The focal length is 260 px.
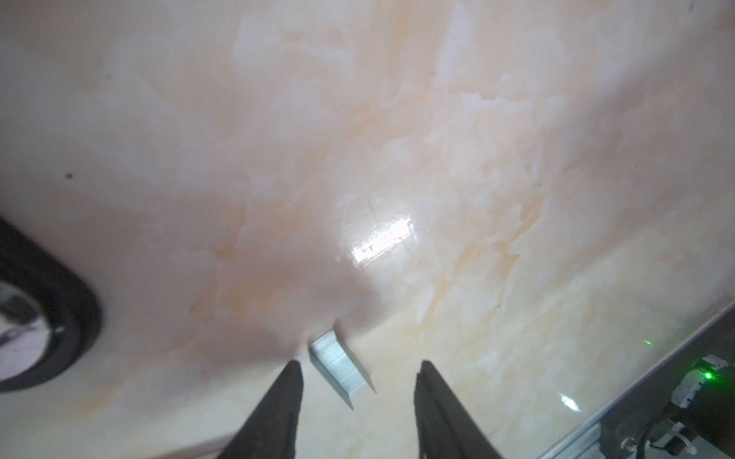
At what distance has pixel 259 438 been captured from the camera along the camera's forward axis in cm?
6.1

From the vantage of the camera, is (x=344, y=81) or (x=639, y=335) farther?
(x=639, y=335)

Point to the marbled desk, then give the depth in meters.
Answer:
(397, 119), 0.089 meters

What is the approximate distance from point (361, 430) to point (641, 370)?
0.855ft

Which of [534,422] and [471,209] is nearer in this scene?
[471,209]

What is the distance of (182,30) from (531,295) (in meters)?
0.180

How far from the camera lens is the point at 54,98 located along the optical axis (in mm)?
61

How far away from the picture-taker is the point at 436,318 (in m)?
0.124

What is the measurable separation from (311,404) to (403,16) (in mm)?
143

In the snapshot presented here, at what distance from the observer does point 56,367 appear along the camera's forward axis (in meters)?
0.071

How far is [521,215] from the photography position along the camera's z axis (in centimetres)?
12.2

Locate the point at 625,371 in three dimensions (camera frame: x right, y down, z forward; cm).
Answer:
(22.1, 11.1, 21.2)

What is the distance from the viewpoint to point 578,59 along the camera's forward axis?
0.107 metres

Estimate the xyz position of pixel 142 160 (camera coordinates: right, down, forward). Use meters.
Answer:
(-0.059, -0.017, 0.070)

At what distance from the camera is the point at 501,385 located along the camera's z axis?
15.9 centimetres

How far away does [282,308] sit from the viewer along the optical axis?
96mm

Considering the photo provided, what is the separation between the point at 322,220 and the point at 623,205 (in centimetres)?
17.2

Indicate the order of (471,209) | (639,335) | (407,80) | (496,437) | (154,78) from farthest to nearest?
1. (639,335)
2. (496,437)
3. (471,209)
4. (407,80)
5. (154,78)
